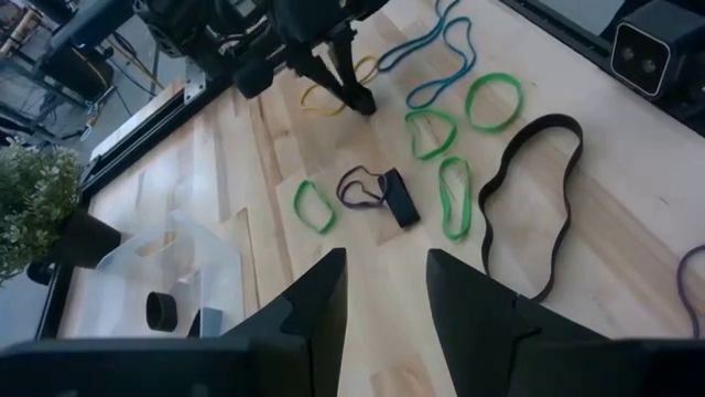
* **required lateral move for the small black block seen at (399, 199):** Right
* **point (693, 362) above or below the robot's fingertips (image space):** Below
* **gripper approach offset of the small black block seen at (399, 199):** 19.4 centimeters
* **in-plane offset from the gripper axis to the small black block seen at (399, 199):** 2.7 centimeters right / 4.7 centimeters down
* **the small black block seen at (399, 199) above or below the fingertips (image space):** Above
